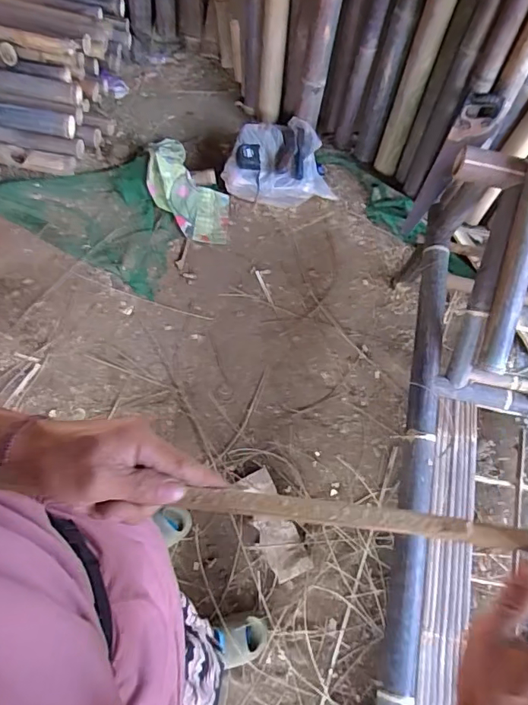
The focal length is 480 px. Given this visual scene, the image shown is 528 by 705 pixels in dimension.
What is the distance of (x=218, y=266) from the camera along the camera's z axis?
5.209 ft

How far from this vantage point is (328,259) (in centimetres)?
163.8

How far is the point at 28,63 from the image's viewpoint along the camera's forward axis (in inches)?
61.16

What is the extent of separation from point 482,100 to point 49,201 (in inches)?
53.76

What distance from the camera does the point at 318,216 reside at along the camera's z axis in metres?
1.67

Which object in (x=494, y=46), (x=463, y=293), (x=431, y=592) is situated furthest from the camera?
(x=463, y=293)

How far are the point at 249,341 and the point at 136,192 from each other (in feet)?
2.05

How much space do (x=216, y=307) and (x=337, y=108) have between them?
847 mm

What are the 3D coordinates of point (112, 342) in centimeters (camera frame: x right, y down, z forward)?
(-46.0, -3.0, 148.1)

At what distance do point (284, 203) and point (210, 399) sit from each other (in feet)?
2.39

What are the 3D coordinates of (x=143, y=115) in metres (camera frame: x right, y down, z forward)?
(-0.438, -0.862, 1.763)

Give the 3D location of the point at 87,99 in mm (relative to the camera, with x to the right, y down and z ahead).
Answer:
(-609, -876, 1683)

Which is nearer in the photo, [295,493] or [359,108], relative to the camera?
[295,493]

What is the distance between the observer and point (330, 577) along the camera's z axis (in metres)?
1.31

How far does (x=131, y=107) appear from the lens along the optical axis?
1757mm

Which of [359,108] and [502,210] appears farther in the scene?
[359,108]

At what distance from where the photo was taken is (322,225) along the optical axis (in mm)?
1670

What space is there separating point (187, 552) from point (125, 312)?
0.72 m

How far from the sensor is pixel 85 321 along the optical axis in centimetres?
148.6

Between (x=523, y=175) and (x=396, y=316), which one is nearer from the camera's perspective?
(x=523, y=175)

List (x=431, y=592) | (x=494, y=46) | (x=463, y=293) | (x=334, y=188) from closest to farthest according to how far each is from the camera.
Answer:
(x=431, y=592) < (x=494, y=46) < (x=463, y=293) < (x=334, y=188)

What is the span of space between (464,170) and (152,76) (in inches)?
51.55

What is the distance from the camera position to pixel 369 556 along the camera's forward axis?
1350 millimetres
